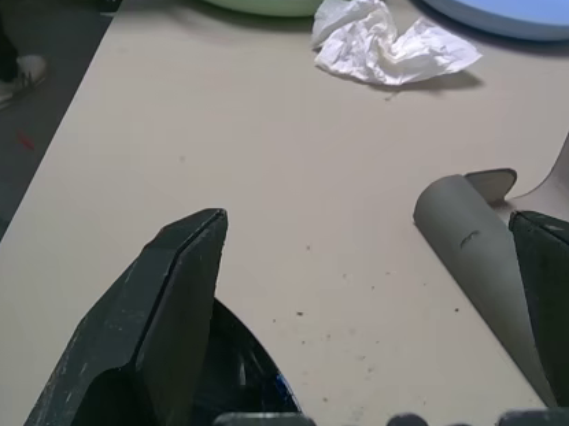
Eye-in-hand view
pixel x=162, y=170 further than 4.3in from cam Yes
I want to know how far pixel x=523, y=258 is from pixel x=525, y=355. 4.4in
what depth is pixel x=503, y=276 at 8.4in
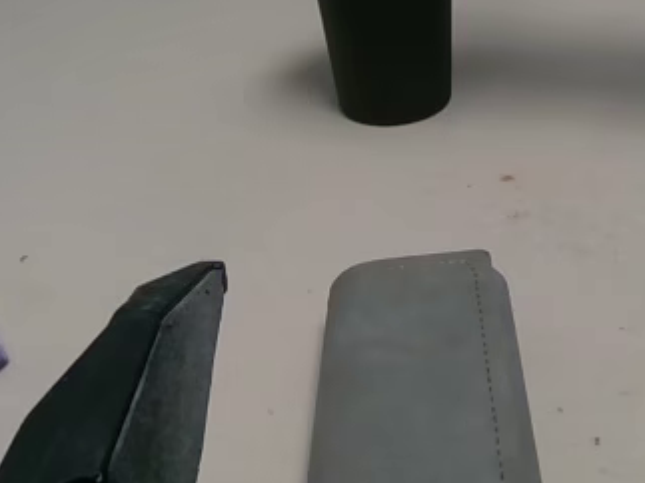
pixel x=520, y=150 further than 27in from cam No
I want to know how far pixel x=436, y=380 is from pixel x=460, y=114. 8.5in
what depth is pixel x=436, y=380 at 8.5in
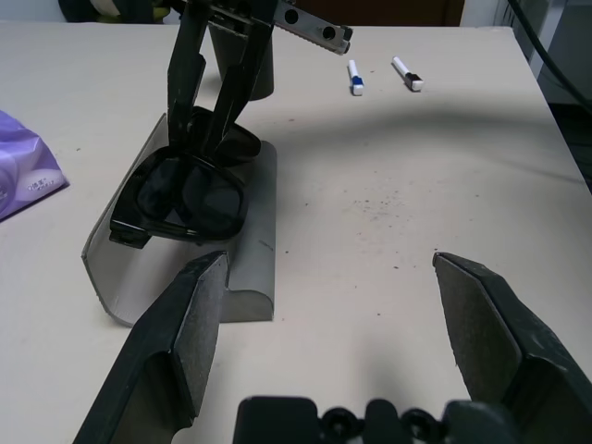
pixel x=462, y=182 further than 7in from cam Yes
I want to know how far pixel x=45, y=244 is from pixel x=412, y=390. 9.6in
what depth is pixel x=145, y=404 at 2.8in
